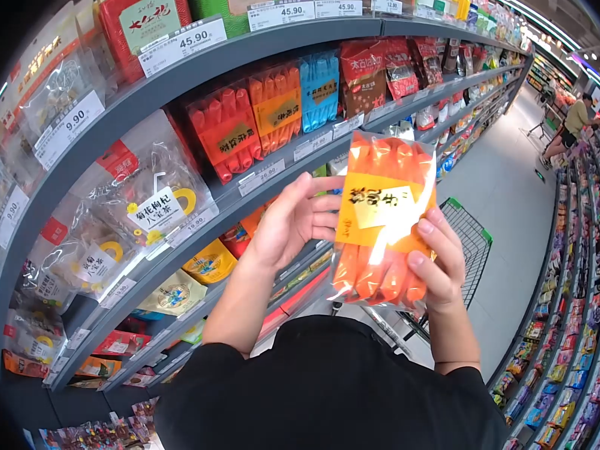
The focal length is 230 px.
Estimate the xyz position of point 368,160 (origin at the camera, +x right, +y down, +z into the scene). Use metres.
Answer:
(0.074, -0.071, 0.237)

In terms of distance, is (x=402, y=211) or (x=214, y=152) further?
(x=214, y=152)

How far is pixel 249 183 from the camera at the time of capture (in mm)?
405

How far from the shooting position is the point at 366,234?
217 millimetres

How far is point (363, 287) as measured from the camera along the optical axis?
208mm

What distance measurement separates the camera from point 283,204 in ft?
0.834

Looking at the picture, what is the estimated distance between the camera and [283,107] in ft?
1.275

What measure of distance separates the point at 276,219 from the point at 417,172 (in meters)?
0.169

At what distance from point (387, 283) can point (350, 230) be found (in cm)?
6.4

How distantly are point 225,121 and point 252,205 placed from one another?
0.172m

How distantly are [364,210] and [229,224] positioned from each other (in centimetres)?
28.6

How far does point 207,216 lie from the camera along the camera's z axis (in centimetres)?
39.1

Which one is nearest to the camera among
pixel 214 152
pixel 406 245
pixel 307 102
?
pixel 406 245

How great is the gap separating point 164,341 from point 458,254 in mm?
748

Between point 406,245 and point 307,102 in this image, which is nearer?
point 406,245

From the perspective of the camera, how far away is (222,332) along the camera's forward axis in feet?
1.132

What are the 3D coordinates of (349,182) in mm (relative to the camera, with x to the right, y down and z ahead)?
(51, -45, 232)

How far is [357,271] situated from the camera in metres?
0.212

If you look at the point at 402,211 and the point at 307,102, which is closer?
the point at 402,211

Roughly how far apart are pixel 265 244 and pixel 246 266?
5.3 centimetres

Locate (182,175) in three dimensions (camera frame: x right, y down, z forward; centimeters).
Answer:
(-18.8, -8.0, 32.6)

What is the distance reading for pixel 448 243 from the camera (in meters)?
0.186

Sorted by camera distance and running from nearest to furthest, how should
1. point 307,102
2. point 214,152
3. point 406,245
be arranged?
point 406,245 → point 214,152 → point 307,102
